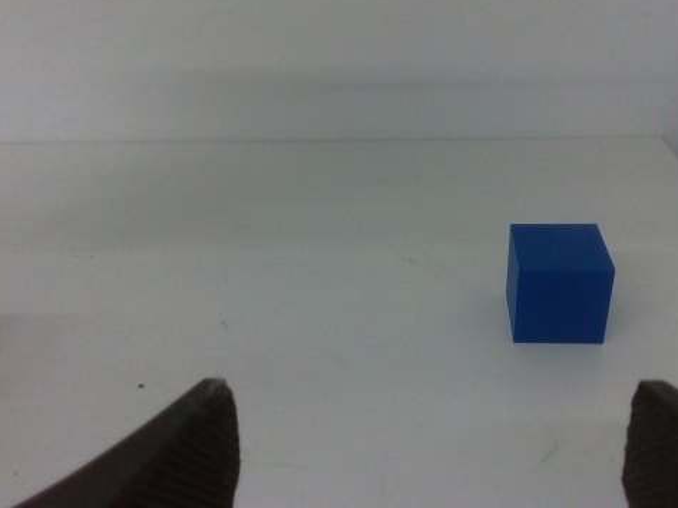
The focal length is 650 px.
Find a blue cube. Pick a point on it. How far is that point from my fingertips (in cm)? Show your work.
Where the fingertips would meet: pixel (436, 421), depth ≈ 11.9 cm
Blue cube: pixel (561, 264), depth ≈ 35.1 cm
Forward = object depth − fingertip depth = 35.1 − 11.9 = 23.2 cm
Right of the fingertips ≈ 8.0 cm
Down from the fingertips ≈ -2.3 cm
Total distance = √(forward² + right² + down²) = √(23.2² + 8.0² + (-2.3)²) = 24.6 cm
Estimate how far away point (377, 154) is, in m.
0.608
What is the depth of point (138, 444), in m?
0.089
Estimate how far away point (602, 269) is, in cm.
34.6
